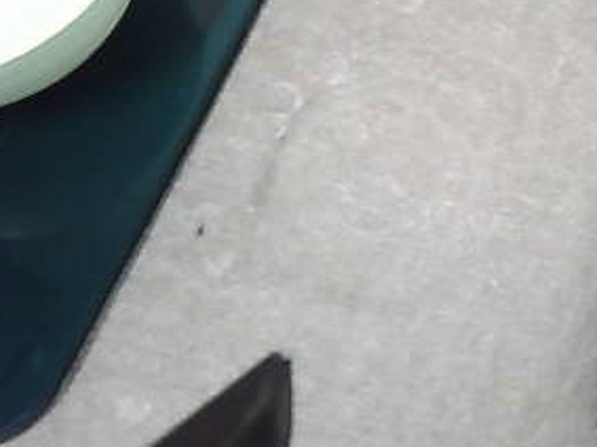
1. Depth estimate for the spot at pixel 344,203, please.
A) 96 cm
B) 33 cm
C) 56 cm
B
2. How distant is the spot at pixel 568,180 from the spot at pixel 595,374?
A) 1 cm
B) 2 cm
C) 3 cm
D) 7 cm
D
3. Give me the range from the camera to the spot at pixel 39,382.
A) 147 cm
B) 67 cm
C) 31 cm
C
4. the depth at the spot at pixel 530,342?
A) 18 cm
B) 30 cm
B
5. how far between the spot at pixel 344,203 and the spot at pixel 39,382
A) 23 cm
B) 48 cm
C) 11 cm
C
6. What depth would a depth sensor at the camera report for the spot at pixel 595,374?
A) 30 cm
B) 110 cm
C) 211 cm
D) 57 cm
A
